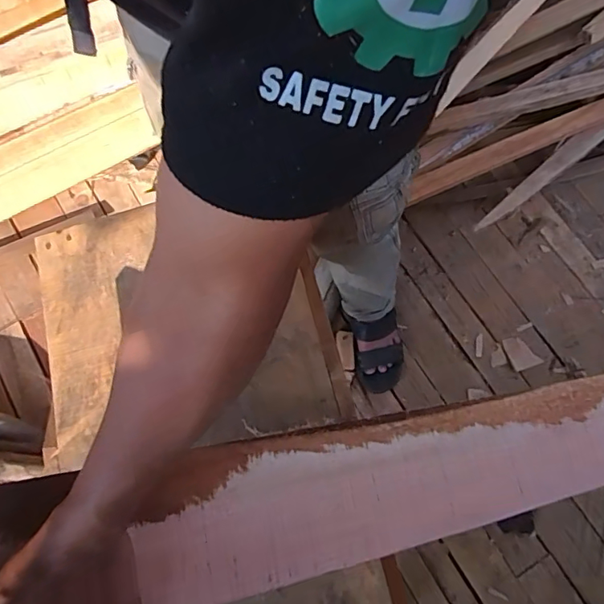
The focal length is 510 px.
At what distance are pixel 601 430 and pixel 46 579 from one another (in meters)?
0.61

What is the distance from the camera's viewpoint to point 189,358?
0.25 metres

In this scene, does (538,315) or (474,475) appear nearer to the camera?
(474,475)

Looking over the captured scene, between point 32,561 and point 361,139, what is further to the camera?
point 32,561

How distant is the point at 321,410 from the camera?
1.716 ft

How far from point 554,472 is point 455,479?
0.450 feet

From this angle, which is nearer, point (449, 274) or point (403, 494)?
point (403, 494)

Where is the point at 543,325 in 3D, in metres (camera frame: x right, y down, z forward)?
(0.557, 0.055, 1.172)

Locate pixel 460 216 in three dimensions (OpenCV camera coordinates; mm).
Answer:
(392, -211, 1256)

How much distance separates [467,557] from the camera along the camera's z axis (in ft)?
3.41

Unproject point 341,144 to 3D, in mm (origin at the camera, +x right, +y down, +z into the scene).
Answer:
(14, -54, 173)

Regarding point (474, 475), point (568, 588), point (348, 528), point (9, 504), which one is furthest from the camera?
point (568, 588)

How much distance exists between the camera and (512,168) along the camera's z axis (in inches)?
49.99

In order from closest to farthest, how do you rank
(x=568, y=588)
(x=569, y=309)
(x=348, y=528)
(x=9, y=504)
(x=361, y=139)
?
(x=361, y=139)
(x=9, y=504)
(x=348, y=528)
(x=568, y=588)
(x=569, y=309)

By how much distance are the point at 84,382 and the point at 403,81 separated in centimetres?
50.2

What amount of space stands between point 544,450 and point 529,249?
768 millimetres

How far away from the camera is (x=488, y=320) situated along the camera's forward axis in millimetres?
1189

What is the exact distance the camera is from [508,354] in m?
1.16

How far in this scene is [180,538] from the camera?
40.5cm

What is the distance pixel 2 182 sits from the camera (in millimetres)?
1180

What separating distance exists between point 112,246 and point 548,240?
1.04 m

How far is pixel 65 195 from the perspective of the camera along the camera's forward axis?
50.53 inches

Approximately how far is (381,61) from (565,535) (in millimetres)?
1169
